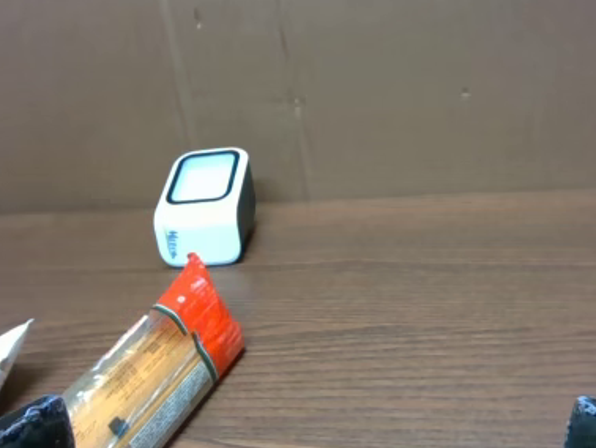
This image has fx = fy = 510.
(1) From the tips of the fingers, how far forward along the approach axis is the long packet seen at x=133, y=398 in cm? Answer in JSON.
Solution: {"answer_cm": 15.9}
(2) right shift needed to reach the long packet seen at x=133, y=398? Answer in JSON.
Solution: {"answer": false}
